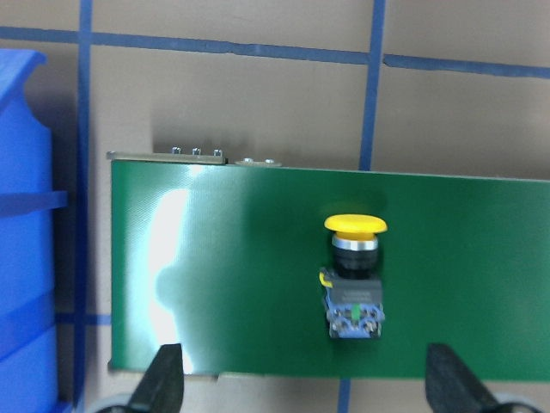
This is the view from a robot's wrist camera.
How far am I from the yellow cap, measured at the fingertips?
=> The yellow cap is 12.3 centimetres away.
